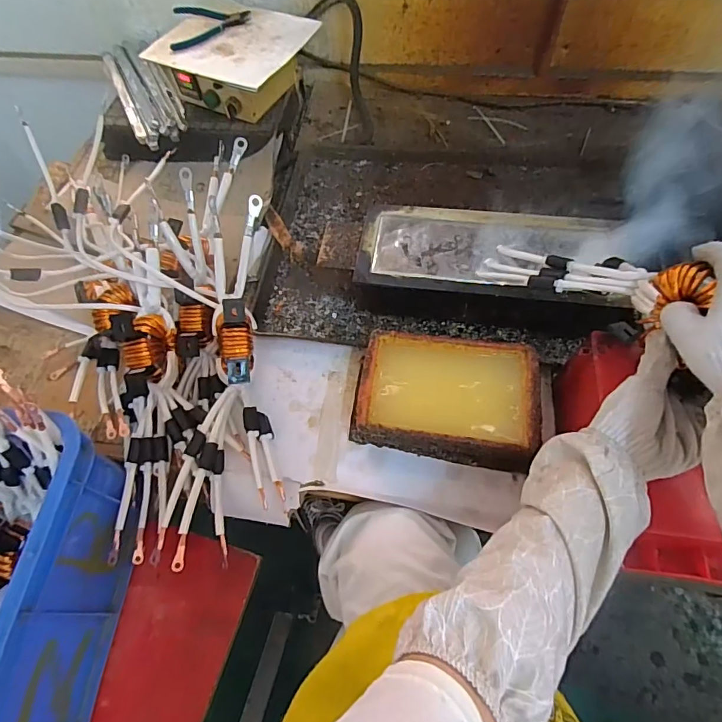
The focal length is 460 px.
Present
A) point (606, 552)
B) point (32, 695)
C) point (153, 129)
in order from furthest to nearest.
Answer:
point (153, 129) > point (32, 695) > point (606, 552)

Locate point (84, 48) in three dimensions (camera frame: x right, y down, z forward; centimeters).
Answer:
(-60.5, -68.4, 99.1)

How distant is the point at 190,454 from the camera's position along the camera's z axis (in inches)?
21.67

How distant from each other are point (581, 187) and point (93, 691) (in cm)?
94.8

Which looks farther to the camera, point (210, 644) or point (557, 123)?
point (557, 123)

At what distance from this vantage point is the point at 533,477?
42.9cm

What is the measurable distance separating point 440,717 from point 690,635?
4.026ft

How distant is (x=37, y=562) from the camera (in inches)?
16.79

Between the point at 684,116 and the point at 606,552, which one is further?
the point at 684,116

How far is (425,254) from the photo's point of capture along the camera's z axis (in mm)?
605

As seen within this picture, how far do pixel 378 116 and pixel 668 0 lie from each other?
0.499m

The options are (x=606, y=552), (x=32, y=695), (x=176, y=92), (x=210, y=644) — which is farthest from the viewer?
(x=176, y=92)

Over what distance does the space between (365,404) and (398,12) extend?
0.744 metres

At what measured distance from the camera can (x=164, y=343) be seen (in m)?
0.590

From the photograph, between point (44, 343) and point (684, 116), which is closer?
point (684, 116)

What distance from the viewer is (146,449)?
1.918ft

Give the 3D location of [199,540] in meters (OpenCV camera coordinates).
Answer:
(-0.207, 0.228, 0.596)

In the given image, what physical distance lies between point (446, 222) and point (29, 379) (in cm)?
64.2

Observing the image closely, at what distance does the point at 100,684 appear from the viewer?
1.771ft

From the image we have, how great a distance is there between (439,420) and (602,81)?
767mm

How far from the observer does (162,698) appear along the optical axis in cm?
54.2

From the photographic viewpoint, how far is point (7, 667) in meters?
0.406

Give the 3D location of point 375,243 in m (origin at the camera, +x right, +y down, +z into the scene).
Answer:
(0.020, -0.159, 0.619)
